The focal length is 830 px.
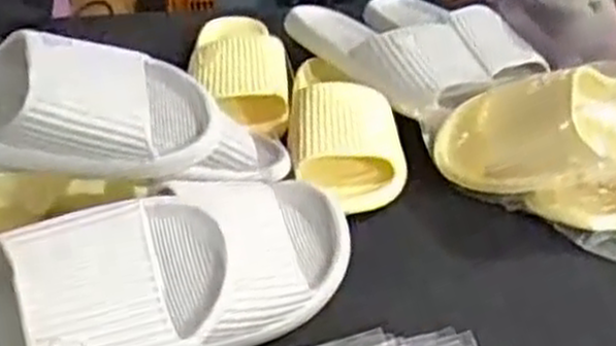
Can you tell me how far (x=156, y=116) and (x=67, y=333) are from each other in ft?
0.579

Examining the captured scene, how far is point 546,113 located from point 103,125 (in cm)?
33.6

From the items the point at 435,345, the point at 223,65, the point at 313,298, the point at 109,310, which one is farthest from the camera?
the point at 223,65

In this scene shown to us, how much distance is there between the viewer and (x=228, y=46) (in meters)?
0.809

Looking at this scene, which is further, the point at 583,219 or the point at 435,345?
the point at 583,219

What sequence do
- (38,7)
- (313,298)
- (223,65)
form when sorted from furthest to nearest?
(38,7), (223,65), (313,298)

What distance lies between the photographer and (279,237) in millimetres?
572

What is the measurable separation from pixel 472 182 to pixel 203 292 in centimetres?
28.5

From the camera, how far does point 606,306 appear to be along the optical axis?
61.0 cm

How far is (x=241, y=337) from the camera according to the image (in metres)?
0.522

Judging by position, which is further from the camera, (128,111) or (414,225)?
(414,225)

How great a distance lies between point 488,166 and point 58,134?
34.2cm

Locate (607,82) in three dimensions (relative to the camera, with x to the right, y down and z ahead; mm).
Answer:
(252, -76, 703)

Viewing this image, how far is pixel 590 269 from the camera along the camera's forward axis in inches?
25.22

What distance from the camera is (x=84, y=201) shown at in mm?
595

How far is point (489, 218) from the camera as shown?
0.696 meters

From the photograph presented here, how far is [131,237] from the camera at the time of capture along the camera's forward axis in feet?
1.534

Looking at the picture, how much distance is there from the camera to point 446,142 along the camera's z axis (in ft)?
2.349

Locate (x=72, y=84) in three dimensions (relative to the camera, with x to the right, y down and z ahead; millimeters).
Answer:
(-153, -57, 535)

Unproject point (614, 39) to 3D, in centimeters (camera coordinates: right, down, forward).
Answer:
(35.1, -15.3, 95.8)

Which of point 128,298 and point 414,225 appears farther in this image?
point 414,225

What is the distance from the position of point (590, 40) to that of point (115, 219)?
2.312ft

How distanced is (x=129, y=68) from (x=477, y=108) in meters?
0.303
